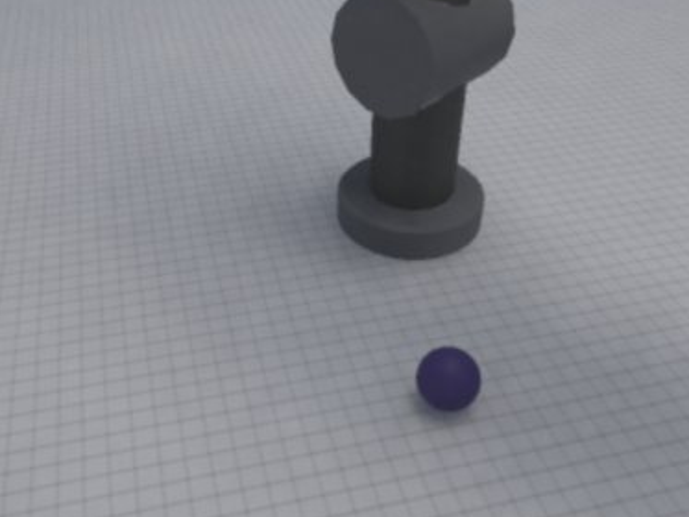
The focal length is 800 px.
(1) What depth does the camera see the ball at (447, 379) at? In inches, please.
Solution: 20
(2) Please verify whether the lens is less than 70 inches from the surface at (601, 63). (yes/no)
Solution: Yes.
(3) Tell me whether the surface at (185, 218) is closer to the camera than the surface at (440, 104). (yes/no)
Solution: No.
(4) Is it the surface at (416, 152) or the surface at (597, 449) that's closer to the camera?
Solution: surface at (597, 449)
(5) Camera distance of the surface at (470, 119)? In inches, please.
Solution: 34
(6) How far does the surface at (435, 17) lie from the point of view of this shot? In inches, please.
Solution: 22
